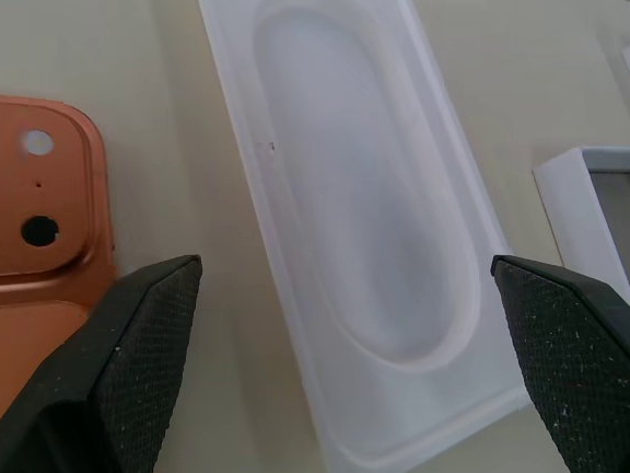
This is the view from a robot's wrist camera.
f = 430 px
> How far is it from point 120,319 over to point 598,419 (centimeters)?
About 8 centimeters.
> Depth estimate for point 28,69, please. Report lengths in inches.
About 4 inches.
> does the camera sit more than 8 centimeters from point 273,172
Yes.
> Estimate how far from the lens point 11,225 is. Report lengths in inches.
About 3 inches.
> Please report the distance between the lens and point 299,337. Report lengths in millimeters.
About 117 millimeters.
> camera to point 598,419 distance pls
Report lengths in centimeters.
About 7 centimeters.
